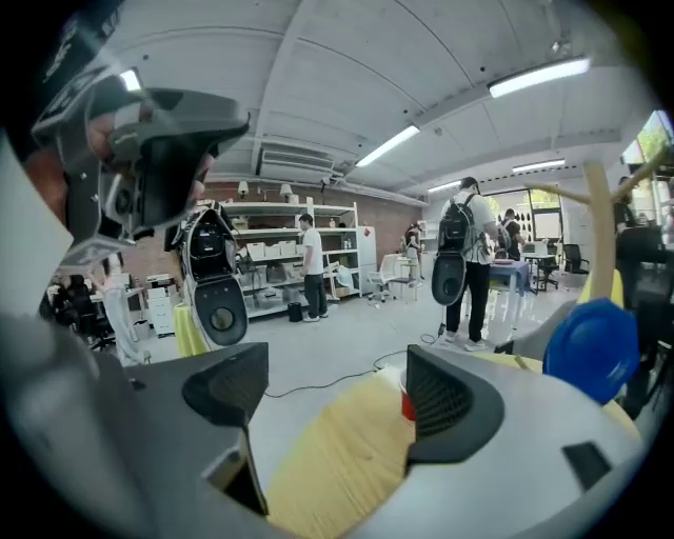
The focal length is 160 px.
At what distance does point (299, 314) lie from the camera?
8.212 feet

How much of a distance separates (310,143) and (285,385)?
3.386 meters

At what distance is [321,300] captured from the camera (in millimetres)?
2544

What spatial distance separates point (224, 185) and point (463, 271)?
3.925 metres

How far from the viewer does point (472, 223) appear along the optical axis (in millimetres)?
1096

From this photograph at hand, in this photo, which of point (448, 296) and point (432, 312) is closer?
point (448, 296)

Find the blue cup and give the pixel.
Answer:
(590, 348)

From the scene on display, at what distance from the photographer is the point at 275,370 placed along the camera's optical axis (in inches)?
52.00

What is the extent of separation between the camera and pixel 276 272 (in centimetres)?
253.3

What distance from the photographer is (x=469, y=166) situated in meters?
2.599

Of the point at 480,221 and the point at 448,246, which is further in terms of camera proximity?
the point at 448,246

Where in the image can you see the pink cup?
(405,405)

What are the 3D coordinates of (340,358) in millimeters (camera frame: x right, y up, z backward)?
(59, -933, -1497)

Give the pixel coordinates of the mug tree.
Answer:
[600, 227]

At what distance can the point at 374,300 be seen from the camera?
10.667 ft

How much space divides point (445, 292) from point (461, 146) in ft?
10.240

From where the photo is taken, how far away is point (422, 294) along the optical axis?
3.321m

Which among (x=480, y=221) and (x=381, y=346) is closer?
(x=480, y=221)

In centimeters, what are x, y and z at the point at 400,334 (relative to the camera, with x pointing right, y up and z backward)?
(83.7, -85.1, -185.2)

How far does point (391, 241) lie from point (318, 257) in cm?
337.4
